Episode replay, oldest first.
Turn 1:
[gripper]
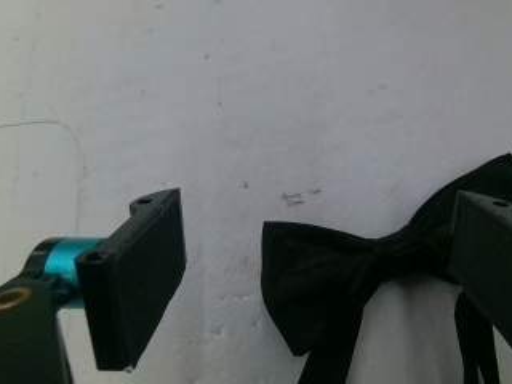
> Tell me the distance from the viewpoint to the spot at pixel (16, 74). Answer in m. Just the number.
0.199
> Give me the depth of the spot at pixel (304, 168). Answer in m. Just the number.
0.144
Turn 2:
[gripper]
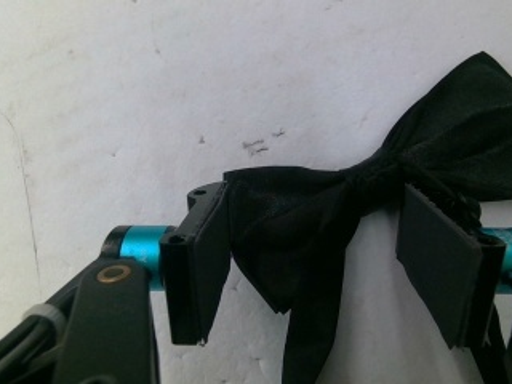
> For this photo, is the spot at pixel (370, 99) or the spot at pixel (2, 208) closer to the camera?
spot at pixel (370, 99)
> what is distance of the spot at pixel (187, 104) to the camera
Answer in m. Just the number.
0.136
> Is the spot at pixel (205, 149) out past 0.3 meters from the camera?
No
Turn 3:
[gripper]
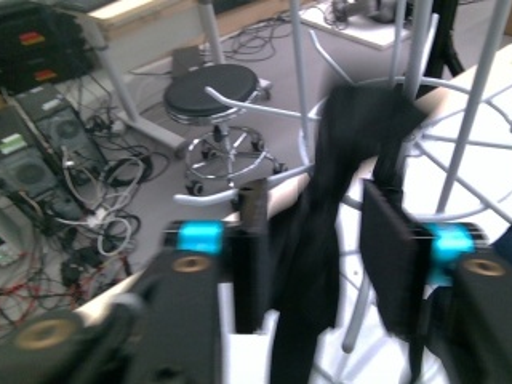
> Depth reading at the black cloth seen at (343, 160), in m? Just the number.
0.107
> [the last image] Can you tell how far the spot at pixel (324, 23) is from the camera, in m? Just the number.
2.331
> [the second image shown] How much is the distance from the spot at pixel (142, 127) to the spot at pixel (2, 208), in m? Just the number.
0.074
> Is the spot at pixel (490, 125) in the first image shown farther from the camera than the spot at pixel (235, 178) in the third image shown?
No
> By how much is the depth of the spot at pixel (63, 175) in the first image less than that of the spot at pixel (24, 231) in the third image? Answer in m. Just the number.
1.262
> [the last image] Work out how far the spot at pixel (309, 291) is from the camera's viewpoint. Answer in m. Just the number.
0.114
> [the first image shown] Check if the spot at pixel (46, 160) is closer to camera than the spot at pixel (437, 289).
No
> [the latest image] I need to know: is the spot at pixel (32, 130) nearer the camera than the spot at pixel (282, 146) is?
Yes
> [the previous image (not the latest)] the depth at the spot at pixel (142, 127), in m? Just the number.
0.141
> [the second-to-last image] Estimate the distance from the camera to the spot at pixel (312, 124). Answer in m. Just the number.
0.122
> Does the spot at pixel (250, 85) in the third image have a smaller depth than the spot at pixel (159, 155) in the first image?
No
